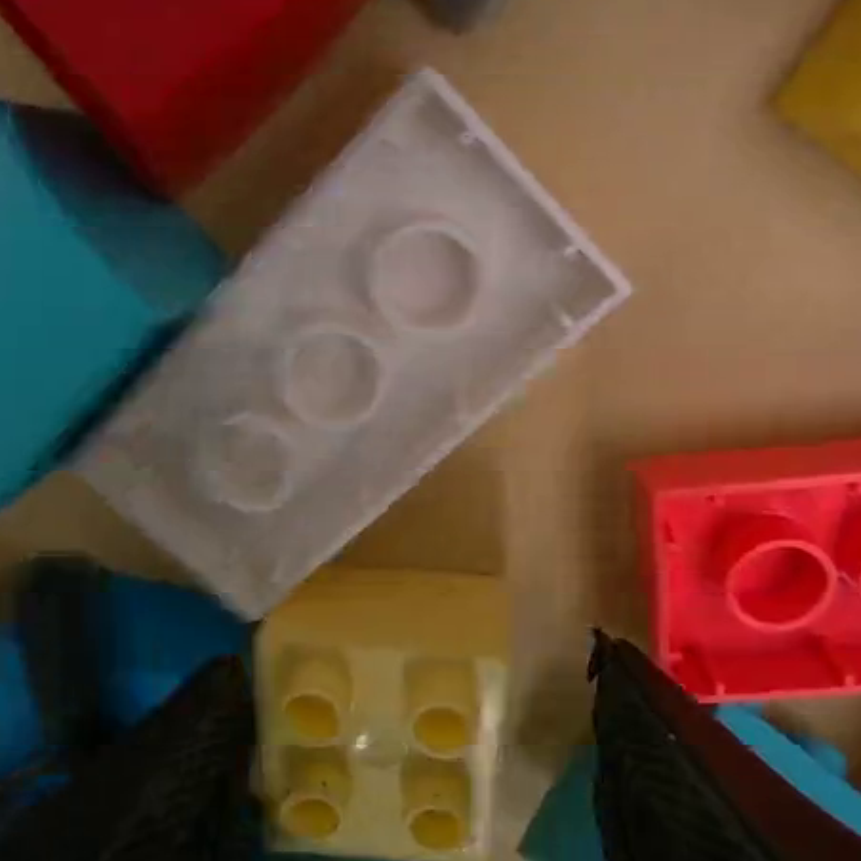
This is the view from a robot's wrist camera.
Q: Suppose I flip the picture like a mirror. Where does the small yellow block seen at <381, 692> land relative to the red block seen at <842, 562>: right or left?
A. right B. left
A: A
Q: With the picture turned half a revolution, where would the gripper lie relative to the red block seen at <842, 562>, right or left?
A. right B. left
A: A
